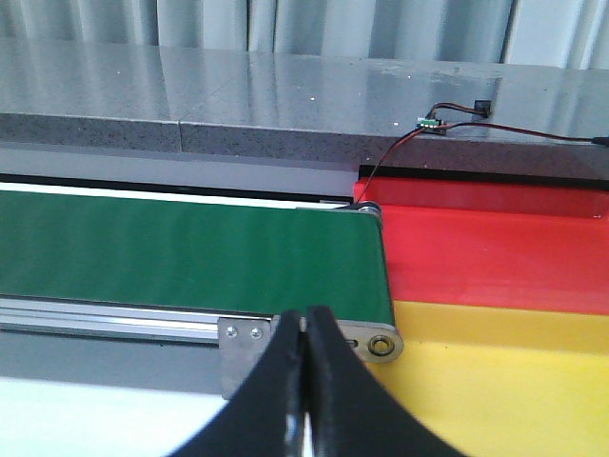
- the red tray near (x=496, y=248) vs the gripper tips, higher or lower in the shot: Higher.
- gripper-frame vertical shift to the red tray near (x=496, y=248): Down by 13.8 cm.
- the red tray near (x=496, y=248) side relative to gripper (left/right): Right.
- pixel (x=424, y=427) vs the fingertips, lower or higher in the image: Lower.
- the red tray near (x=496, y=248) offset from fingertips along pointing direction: 36.7 cm.
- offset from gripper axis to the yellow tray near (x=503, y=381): Right by 14.1 cm, then down by 15.7 cm.
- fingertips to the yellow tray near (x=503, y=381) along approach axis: 17.8 cm.
